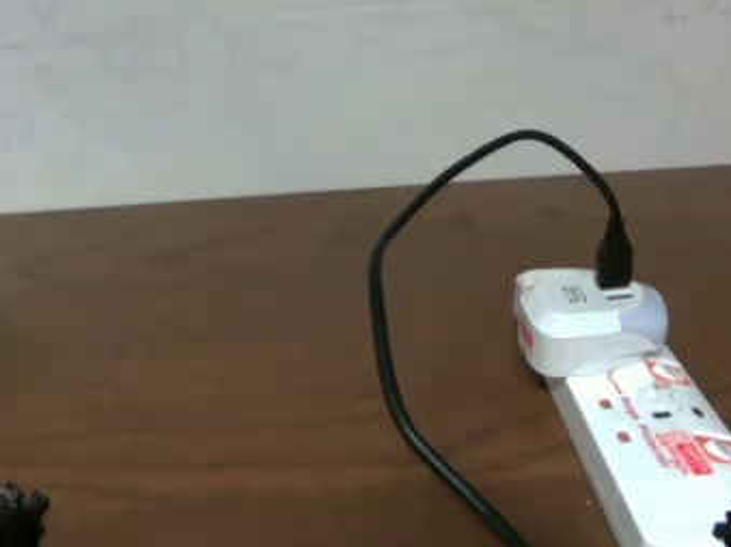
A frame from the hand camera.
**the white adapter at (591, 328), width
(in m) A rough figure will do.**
0.07 m.

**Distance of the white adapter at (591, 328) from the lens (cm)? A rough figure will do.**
34 cm.

